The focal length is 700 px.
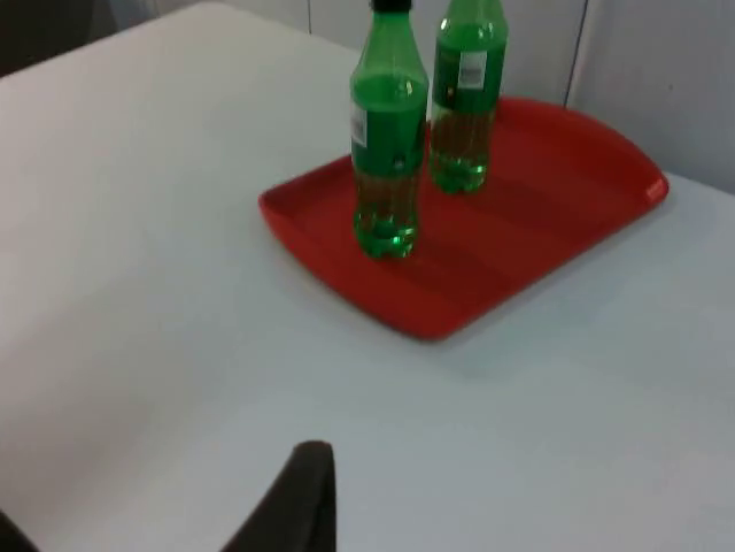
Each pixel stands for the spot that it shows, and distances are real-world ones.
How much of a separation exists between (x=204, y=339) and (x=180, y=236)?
0.14 metres

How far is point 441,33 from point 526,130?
217mm

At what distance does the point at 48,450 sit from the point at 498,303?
0.37m

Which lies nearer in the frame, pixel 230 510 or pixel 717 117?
pixel 230 510

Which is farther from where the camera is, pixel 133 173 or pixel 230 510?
pixel 133 173

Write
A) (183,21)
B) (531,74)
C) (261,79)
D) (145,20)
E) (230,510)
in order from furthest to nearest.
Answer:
(145,20), (183,21), (261,79), (531,74), (230,510)

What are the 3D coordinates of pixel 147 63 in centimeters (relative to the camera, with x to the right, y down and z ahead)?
(-29.2, -31.1, 94.5)

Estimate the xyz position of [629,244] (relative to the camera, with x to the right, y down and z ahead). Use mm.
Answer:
(248, -49, 663)

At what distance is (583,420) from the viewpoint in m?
0.51

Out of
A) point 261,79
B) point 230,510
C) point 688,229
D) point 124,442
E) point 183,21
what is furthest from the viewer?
point 183,21

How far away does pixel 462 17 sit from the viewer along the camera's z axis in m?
0.61

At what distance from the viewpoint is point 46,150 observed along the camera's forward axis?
31.00 inches

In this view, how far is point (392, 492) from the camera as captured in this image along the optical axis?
469mm

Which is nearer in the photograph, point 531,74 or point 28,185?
point 28,185

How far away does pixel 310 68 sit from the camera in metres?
0.93

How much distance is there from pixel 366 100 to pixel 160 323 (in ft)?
0.82

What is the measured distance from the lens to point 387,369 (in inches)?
21.60

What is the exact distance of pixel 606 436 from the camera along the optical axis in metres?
0.50

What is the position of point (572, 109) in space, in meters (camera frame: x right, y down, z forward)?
(0.239, -0.216, 0.816)

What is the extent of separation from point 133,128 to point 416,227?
387 millimetres

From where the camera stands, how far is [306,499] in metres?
0.09

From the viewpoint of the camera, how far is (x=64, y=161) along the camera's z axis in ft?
2.52

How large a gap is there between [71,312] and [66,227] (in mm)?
126
